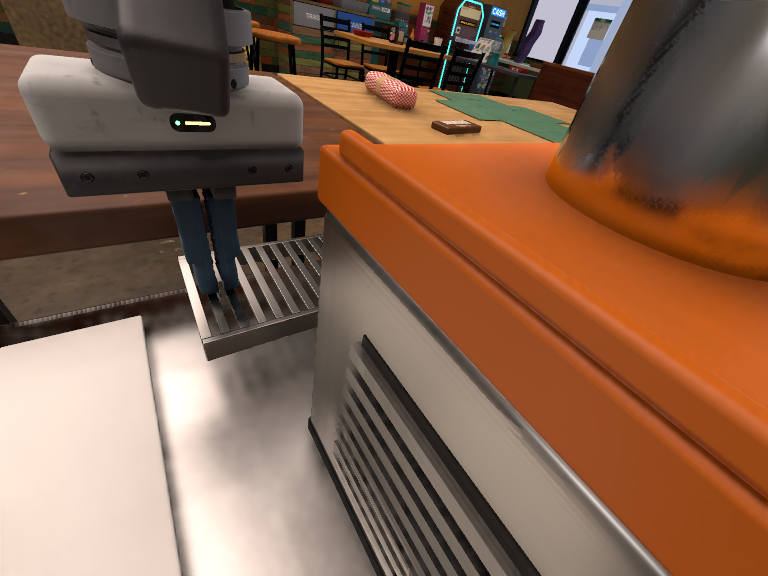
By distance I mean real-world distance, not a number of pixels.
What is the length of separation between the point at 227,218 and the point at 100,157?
67 mm

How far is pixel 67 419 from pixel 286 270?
16.1 centimetres

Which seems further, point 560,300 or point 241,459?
point 241,459

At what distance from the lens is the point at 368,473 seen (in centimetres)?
13.3

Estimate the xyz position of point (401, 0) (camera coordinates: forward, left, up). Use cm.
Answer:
(545.5, -29.4, 482.9)

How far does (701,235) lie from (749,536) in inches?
2.80

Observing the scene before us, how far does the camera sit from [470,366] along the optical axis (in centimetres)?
7.5

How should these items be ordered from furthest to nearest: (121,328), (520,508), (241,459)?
(121,328), (241,459), (520,508)

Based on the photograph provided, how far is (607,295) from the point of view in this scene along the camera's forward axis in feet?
0.217

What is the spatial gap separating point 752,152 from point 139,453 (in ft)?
0.909

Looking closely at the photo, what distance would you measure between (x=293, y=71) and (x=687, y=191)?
2.776 meters

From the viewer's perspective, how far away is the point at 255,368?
0.832ft

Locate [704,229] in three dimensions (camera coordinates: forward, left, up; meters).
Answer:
(0.081, -0.080, 0.015)

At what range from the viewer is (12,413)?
0.189 m

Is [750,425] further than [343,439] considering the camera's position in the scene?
No

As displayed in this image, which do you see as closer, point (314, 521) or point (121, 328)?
point (314, 521)

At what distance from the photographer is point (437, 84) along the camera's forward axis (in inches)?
247.63

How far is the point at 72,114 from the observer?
0.130 m

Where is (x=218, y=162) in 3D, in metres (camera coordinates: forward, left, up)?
(0.170, 0.086, 0.066)

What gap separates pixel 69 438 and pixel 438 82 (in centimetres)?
740.6

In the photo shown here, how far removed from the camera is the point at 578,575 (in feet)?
0.202

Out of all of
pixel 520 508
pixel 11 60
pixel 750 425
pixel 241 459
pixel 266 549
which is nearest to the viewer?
pixel 750 425

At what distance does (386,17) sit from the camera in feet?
17.418
